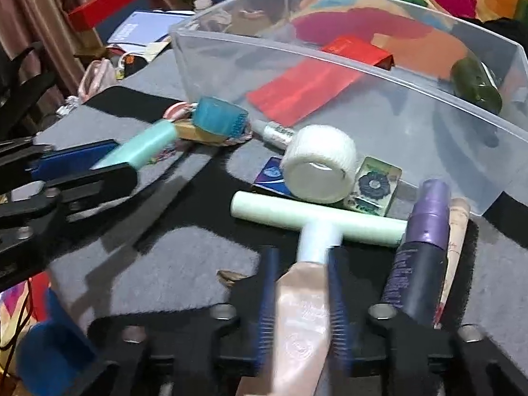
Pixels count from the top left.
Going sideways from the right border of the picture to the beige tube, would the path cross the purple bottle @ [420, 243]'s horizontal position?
yes
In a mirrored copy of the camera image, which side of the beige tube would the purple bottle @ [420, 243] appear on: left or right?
left
